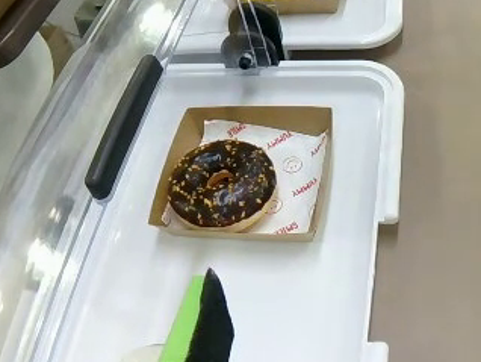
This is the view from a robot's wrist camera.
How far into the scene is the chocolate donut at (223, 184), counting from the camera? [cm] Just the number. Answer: 45.1
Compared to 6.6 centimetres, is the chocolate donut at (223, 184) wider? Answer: Yes
